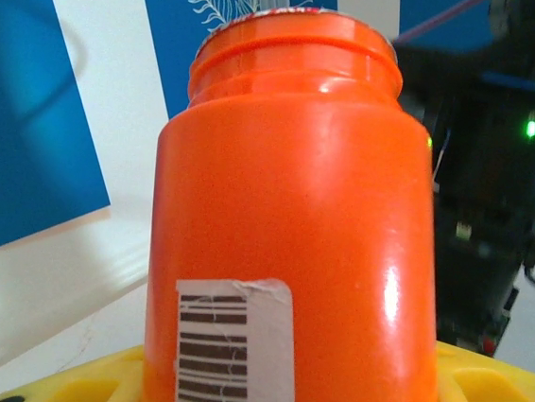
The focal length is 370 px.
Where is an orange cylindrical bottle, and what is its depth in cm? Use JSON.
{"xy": [294, 187], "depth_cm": 5.2}
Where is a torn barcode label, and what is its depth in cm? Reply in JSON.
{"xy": [235, 392], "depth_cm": 5.1}
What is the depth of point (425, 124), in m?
0.18
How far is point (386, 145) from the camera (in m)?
0.06
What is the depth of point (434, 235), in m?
0.19
